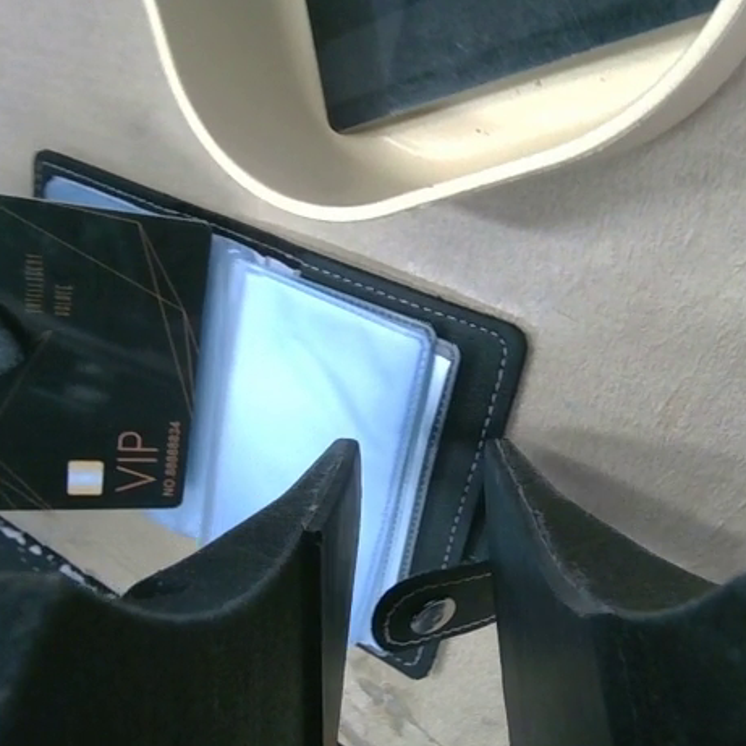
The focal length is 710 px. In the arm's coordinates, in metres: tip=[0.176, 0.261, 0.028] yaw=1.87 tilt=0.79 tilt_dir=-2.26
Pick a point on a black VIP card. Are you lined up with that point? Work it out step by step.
Black VIP card: pixel (78, 353)
Spot straight below the gripper: (448, 435)
Error right in the image ≈ -0.090 m
Error up in the image ≈ 0.015 m
Image right, in the arm's axes = (cos(yaw), sin(yaw)) = (cos(1.87), sin(1.87)) = (-0.295, 0.956)
Image up, in the arm's axes = (-sin(yaw), cos(yaw)) = (-0.956, -0.295)
Move = error right × image right + error up × image up = -0.090 × (-0.295, 0.956) + 0.015 × (-0.956, -0.295) = (0.012, -0.090) m
Target = tip + move = (0.176, 0.261) + (0.012, -0.090) = (0.188, 0.171) m
Length of the move = √(0.012² + (-0.090)²) = 0.091 m
Lined up (within 0.02 m)? 0.091 ≥ 0.02, so no
